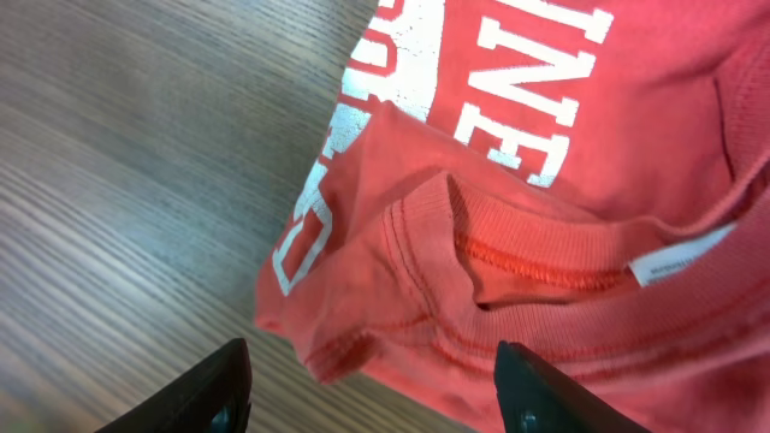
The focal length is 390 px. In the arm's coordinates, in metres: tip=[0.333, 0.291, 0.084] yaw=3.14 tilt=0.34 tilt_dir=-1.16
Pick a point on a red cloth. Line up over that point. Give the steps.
Red cloth: pixel (450, 251)
Going straight down, the gripper lands at: (392, 318)
Offset right in the image: about 0.017 m
Offset up in the image: about 0.020 m
Image right, in the arm's axes = (cos(yaw), sin(yaw)) = (cos(3.14), sin(3.14)) = (-1.000, 0.002)
Image up, in the arm's axes = (-sin(yaw), cos(yaw)) = (-0.002, -1.000)
Move = offset right * image right + offset up * image up = 0.017 * (-1.000, 0.002) + 0.020 * (-0.002, -1.000) = (-0.017, -0.020) m
New position = tip + move = (0.333, 0.291) + (-0.017, -0.020) = (0.316, 0.271) m
Distance to move = sqrt((-0.017)^2 + (-0.020)^2) = 0.026 m
Already lined up (within 0.02 m)? 0.026 >= 0.02, so no
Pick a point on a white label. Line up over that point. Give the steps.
White label: pixel (664, 262)
Going straight down, the gripper lands at: (392, 318)
Offset right in the image: about 0.085 m
Offset up in the image: about 0.016 m
Image right, in the arm's axes = (cos(yaw), sin(yaw)) = (cos(3.14), sin(3.14)) = (-1.000, 0.002)
Image up, in the arm's axes = (-sin(yaw), cos(yaw)) = (-0.002, -1.000)
Move = offset right * image right + offset up * image up = 0.085 * (-1.000, 0.002) + 0.016 * (-0.002, -1.000) = (-0.085, -0.016) m
New position = tip + move = (0.333, 0.291) + (-0.085, -0.016) = (0.248, 0.275) m
Distance to move = sqrt((-0.085)^2 + (-0.016)^2) = 0.086 m
Already lined up (within 0.02 m)? 0.086 >= 0.02, so no
